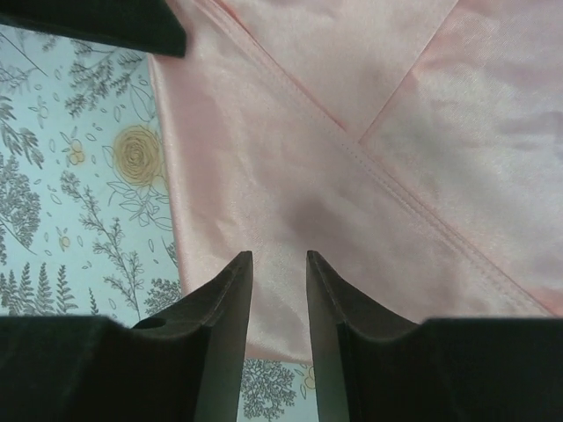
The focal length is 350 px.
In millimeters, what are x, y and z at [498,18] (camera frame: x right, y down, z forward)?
(97, -88, 153)

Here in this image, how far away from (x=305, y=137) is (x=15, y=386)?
6.79 inches

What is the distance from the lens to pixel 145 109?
0.218 meters

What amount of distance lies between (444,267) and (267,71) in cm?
14.0

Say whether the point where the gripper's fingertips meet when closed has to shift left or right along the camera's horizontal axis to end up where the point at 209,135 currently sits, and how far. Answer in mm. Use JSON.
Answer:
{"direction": "left", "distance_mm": 41}

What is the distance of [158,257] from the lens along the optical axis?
23.1cm

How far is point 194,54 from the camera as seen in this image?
19.3cm

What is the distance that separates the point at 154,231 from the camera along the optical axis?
229 millimetres

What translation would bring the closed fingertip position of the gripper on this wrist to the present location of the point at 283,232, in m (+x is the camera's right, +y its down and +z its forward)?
(0.002, -0.009, 0.052)

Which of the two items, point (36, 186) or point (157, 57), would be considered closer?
point (157, 57)

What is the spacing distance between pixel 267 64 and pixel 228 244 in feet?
0.343

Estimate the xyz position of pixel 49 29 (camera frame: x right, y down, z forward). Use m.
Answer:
(-0.091, -0.073, 0.134)

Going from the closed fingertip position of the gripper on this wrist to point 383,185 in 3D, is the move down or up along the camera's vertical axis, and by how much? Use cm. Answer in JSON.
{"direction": "up", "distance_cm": 3.5}

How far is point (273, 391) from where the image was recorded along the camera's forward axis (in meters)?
0.218

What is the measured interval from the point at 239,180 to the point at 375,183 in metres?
0.077

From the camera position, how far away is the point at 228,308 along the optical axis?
87 millimetres

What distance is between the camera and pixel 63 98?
0.778 feet

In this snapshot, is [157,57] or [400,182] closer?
[400,182]

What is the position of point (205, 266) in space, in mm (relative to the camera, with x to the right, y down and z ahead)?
(-47, 32, 213)

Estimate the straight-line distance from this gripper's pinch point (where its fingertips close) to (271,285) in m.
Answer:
0.062

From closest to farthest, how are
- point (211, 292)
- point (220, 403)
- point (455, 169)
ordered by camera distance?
point (220, 403), point (211, 292), point (455, 169)

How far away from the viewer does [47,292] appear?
268 mm

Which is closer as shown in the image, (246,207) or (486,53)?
(486,53)

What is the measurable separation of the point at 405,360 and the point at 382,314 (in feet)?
0.144

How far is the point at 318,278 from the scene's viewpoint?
110 mm

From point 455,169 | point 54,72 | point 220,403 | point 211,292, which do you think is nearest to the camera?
point 220,403

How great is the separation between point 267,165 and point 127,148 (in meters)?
0.099
